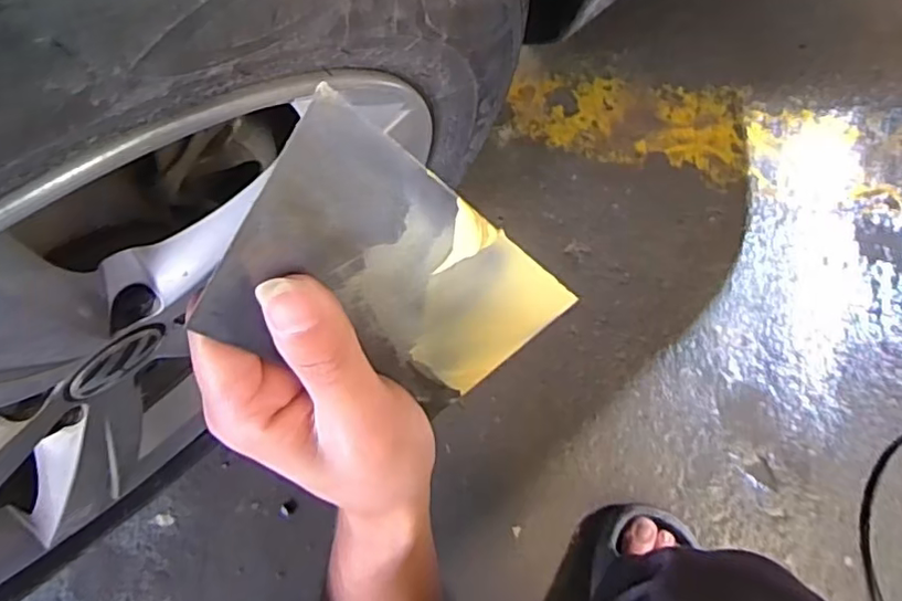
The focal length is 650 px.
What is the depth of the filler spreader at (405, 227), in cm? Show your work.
Edge pixels: (280, 152), (565, 312)
Real span ≈ 10.0 cm
Apparent span = sqrt((565 - 280)^2 + (312 - 152)^2) = 327 px
Distance = focal length * real span / apparent span = 650 * 10.0 / 327 = 19.9 cm
